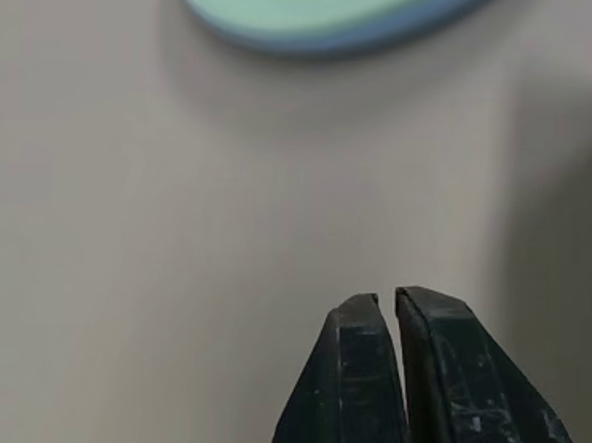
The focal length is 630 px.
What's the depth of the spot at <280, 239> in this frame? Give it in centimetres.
21.3
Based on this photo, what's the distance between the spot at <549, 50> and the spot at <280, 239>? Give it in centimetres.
10.3
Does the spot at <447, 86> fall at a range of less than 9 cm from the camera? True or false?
False.
